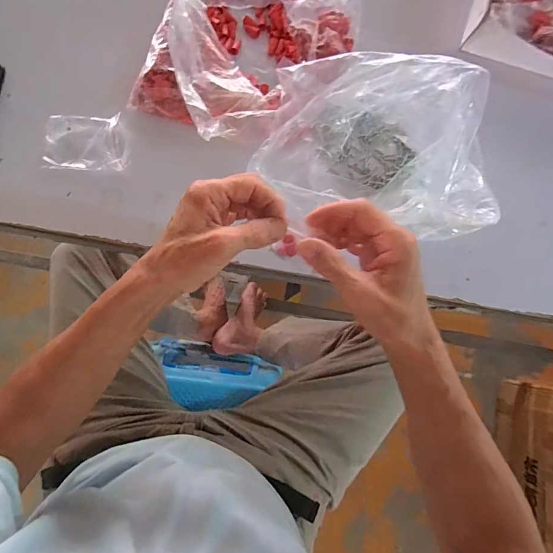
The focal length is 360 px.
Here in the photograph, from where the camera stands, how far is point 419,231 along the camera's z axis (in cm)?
47.3

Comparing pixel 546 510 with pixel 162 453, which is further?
pixel 546 510

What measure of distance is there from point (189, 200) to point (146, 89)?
273 mm

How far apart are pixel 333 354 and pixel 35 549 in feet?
1.634

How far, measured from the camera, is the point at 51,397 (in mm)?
301

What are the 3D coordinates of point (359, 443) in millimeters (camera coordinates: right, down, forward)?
(115, 243, 575)

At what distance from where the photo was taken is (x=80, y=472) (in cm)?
39.3

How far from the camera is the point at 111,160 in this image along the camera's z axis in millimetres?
436

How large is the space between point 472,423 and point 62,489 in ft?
1.342

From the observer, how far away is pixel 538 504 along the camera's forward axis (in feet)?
3.385

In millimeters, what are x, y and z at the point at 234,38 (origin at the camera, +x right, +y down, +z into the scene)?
(-64, -341, 497)

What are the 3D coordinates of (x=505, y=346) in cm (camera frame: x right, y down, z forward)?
(69.2, 21.1, 125.7)

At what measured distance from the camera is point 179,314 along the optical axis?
83.4 cm

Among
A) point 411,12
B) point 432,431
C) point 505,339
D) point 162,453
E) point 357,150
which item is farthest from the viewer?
point 505,339

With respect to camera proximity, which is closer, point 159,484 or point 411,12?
point 159,484

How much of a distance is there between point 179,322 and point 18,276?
0.729 metres

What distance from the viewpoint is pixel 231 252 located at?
0.924 ft

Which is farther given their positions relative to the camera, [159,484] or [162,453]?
[162,453]

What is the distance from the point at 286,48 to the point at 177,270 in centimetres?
39.1

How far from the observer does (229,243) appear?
0.911ft

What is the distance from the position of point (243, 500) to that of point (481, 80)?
0.508 metres

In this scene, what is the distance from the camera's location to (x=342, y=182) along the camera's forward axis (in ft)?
1.561

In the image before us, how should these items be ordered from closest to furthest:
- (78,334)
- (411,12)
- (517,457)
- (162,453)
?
1. (78,334)
2. (162,453)
3. (411,12)
4. (517,457)
